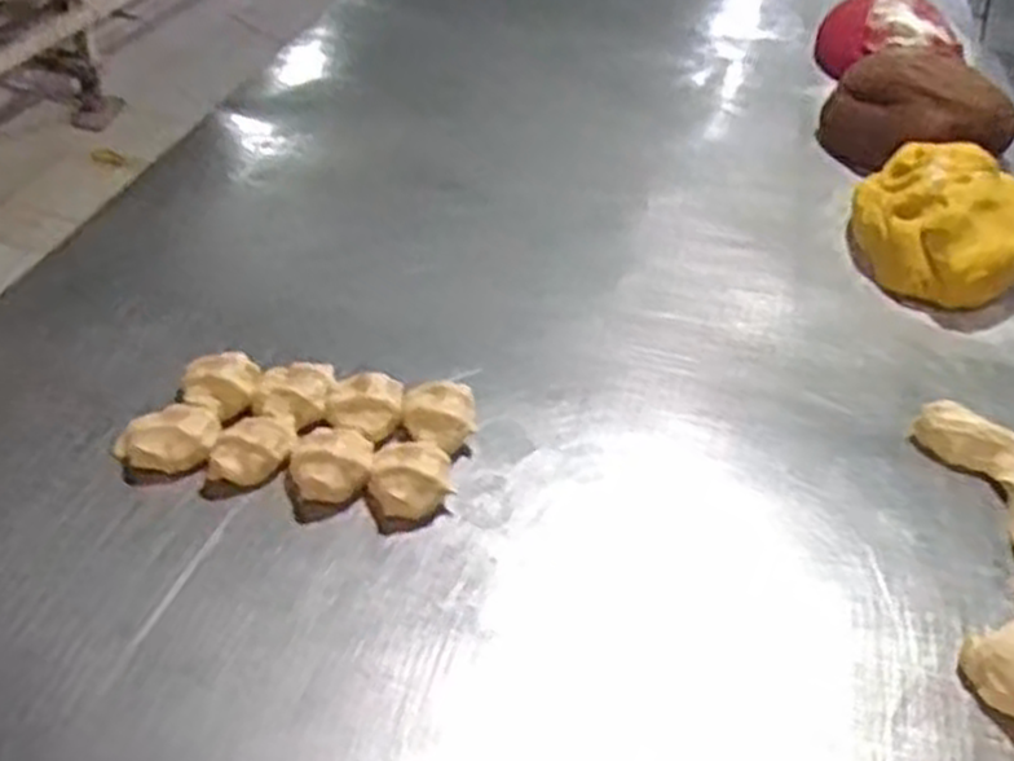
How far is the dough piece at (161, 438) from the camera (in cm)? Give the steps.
Opposite edges: (117, 439), (217, 438)
Real size ~ 7.6 cm
Size in the image = sqrt((217 - 117)**2 + (439 - 438)**2) = 100 px
Focal length ~ 1030 px
Depth = focal length * real size / size in the image = 1030 * 7.6 / 100 = 78.3 cm
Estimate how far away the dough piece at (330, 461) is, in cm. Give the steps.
Opposite edges: (288, 465), (371, 465)
Real size ~ 6.2 cm
Size in the image = 371 - 288 = 83 px
Depth = focal length * real size / size in the image = 1030 * 6.2 / 83 = 76.9 cm
